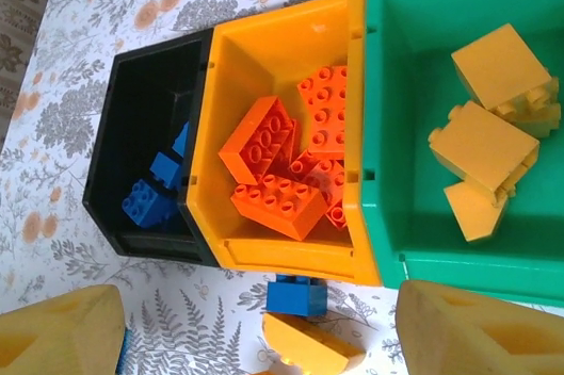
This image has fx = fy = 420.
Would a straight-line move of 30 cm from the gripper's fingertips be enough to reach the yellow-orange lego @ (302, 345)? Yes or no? Yes
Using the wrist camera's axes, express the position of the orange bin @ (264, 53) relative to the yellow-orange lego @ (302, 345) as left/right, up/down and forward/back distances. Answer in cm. Left: 2.2 cm, then up: 19.8 cm, then forward: 7.1 cm
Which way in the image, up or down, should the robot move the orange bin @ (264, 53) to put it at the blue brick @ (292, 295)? Down
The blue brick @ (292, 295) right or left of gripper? Right
